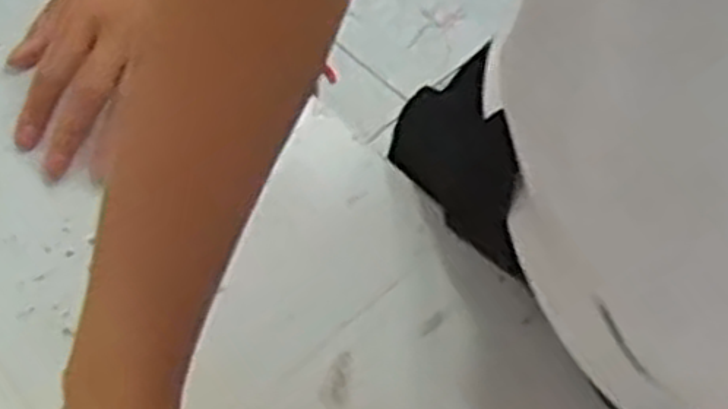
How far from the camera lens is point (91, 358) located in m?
0.375

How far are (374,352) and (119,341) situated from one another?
0.158 m

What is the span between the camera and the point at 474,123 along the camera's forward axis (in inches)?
19.42

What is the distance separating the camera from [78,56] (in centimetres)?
53.5

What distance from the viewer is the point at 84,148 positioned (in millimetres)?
529

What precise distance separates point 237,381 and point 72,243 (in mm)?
113

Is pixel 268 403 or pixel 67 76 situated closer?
pixel 268 403

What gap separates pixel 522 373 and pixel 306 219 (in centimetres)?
13.1

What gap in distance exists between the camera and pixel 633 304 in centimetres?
33.7

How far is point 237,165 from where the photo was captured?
0.369m

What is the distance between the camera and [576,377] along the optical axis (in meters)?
0.497

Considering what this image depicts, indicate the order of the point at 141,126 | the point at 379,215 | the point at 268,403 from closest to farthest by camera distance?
the point at 141,126, the point at 268,403, the point at 379,215

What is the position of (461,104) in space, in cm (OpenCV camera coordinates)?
(4.6, -4.8, 50.9)

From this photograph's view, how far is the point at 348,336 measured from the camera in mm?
498

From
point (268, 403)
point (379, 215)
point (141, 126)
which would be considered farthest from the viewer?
point (379, 215)

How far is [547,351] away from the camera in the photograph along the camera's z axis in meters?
0.503

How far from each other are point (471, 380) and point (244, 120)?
196 millimetres

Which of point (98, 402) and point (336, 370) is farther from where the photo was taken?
point (336, 370)

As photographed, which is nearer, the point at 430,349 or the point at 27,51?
the point at 430,349

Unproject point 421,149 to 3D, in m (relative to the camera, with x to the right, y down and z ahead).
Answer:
(0.028, -0.027, 0.527)

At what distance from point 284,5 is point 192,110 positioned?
0.157ft

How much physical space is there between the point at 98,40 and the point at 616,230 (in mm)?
322

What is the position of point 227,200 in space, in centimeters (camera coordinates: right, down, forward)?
(-5.0, -0.1, 37.1)
